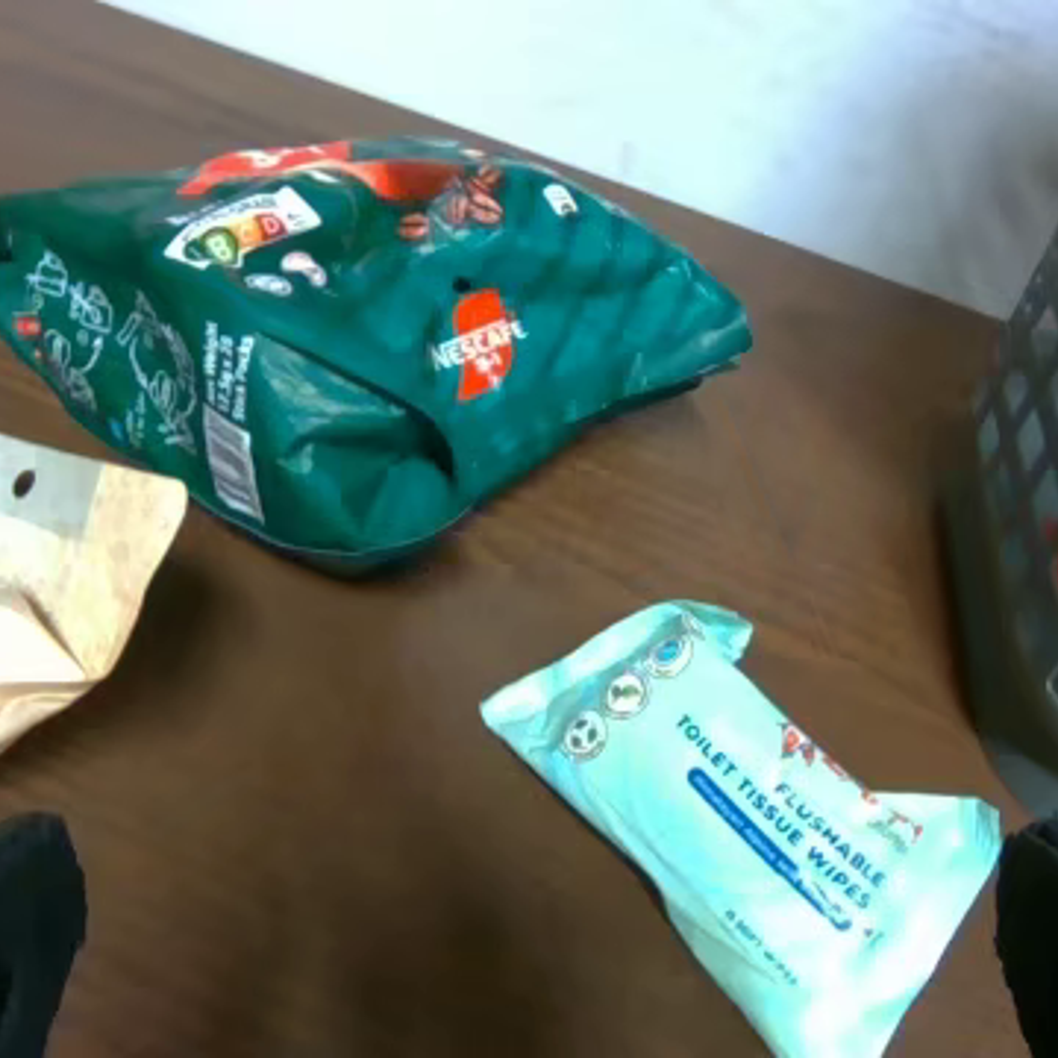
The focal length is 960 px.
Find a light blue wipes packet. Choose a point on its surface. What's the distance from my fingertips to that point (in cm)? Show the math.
Where the fingertips would meet: at (526, 868), depth ≈ 9.5 cm
Light blue wipes packet: at (818, 877), depth ≈ 22.0 cm
Forward = object depth - fingertip depth = 22.0 - 9.5 = 12.5 cm
Right of the fingertips ≈ 6.6 cm
Down from the fingertips ≈ 4.6 cm
Distance = √(forward² + right² + down²) = √(12.5² + 6.6² + 4.6²) = 14.9 cm
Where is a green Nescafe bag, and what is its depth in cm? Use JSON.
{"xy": [336, 321], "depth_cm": 27.6}
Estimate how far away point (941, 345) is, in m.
0.545
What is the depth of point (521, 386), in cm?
32.8
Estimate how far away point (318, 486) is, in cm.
25.9
